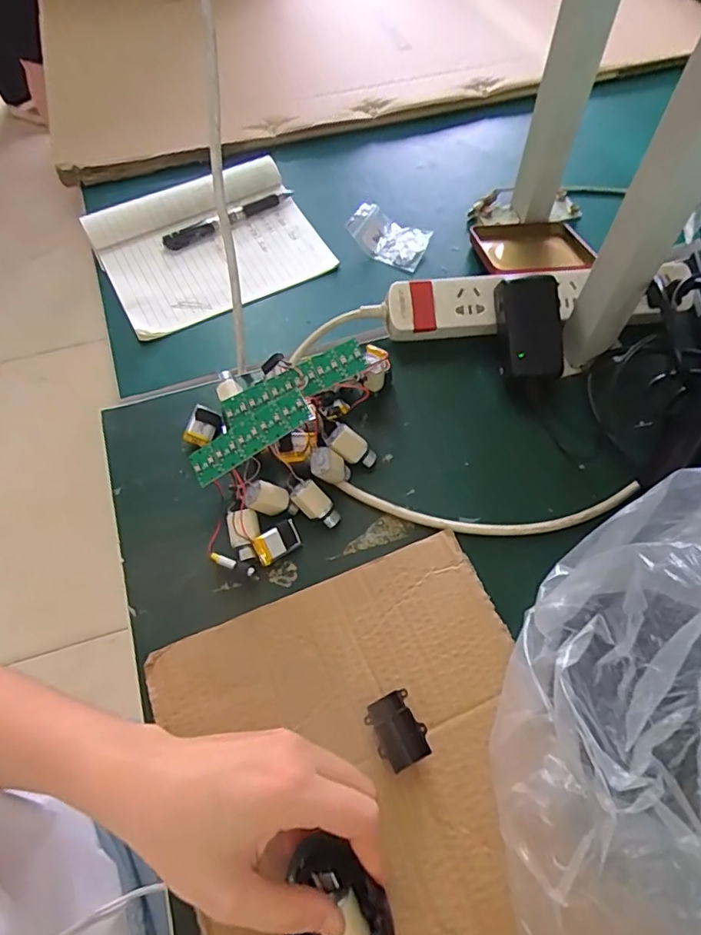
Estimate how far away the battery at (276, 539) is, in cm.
37.0
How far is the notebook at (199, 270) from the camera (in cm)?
51.9
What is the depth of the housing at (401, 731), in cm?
31.3
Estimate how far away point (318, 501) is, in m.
0.377
